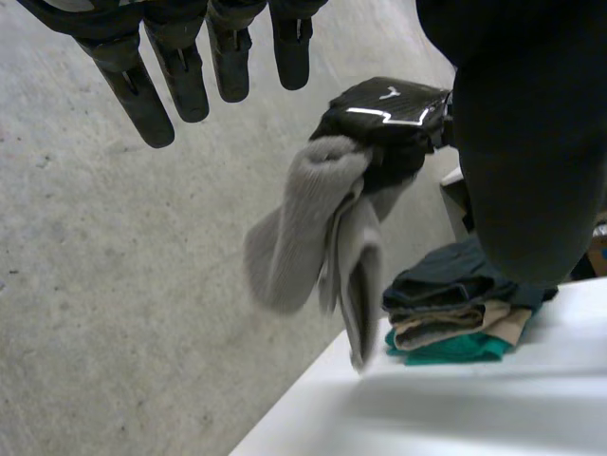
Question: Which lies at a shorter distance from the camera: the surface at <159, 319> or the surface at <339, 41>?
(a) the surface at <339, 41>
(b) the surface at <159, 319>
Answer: (b) the surface at <159, 319>

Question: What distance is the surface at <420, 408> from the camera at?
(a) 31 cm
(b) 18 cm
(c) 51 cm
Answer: (c) 51 cm

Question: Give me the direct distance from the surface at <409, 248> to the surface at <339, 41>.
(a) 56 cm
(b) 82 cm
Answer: (b) 82 cm

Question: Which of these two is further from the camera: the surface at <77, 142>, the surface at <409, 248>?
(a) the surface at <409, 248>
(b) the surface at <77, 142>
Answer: (a) the surface at <409, 248>

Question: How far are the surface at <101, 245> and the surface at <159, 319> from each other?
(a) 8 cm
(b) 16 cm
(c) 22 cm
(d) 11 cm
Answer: (b) 16 cm

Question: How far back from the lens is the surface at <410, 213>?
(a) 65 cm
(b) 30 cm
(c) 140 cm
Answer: (c) 140 cm

